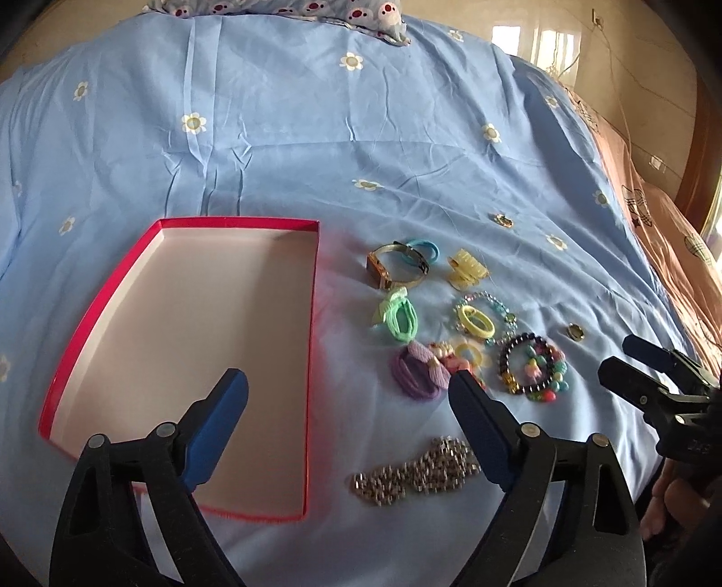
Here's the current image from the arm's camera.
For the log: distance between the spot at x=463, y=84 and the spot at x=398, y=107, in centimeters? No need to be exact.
About 18 cm.

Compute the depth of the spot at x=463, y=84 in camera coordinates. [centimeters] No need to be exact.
Roughly 43 cm from the viewpoint.

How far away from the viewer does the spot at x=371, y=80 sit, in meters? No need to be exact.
It's roughly 0.42 m from the lens.

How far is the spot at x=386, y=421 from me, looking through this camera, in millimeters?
170 mm or so.

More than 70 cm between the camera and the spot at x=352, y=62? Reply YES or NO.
NO.

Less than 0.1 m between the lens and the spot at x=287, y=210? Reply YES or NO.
NO.

